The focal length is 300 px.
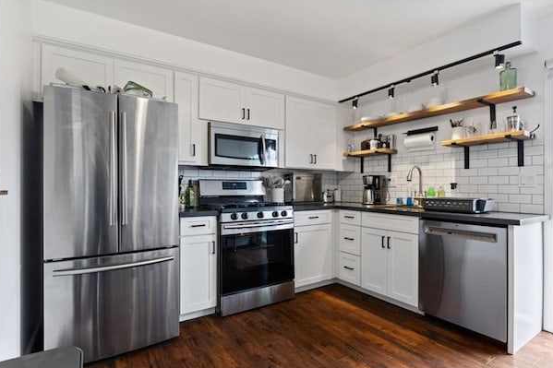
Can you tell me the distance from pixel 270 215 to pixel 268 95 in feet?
4.56

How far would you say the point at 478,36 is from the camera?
2.52m

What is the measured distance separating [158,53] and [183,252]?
1795 millimetres

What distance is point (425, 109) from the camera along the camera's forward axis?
3.08m

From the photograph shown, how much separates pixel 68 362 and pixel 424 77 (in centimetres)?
341

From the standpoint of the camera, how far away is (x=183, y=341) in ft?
7.59

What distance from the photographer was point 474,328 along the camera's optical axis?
2.28 metres

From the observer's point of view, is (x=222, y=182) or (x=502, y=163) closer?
(x=502, y=163)

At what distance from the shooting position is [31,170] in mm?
2248

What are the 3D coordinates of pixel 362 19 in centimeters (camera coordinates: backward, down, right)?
(-256, -139, 73)

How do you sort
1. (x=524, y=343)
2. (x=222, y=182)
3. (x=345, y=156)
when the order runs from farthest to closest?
(x=345, y=156)
(x=222, y=182)
(x=524, y=343)

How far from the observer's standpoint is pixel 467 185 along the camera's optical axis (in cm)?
293

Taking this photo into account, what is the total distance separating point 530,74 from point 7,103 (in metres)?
3.73

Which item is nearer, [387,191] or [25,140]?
[25,140]

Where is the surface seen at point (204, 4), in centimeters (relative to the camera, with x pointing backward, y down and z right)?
(-238, -140, -56)

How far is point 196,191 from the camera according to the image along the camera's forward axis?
10.7 feet

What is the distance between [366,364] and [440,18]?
2746 millimetres

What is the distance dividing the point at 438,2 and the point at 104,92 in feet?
8.33

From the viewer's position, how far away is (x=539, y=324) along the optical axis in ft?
7.82

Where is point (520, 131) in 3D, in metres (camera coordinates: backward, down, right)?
(-2.35, -0.41, 1.92)

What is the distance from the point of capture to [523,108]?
256 centimetres

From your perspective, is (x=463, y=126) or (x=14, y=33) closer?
(x=14, y=33)

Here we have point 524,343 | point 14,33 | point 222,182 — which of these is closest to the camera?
point 14,33
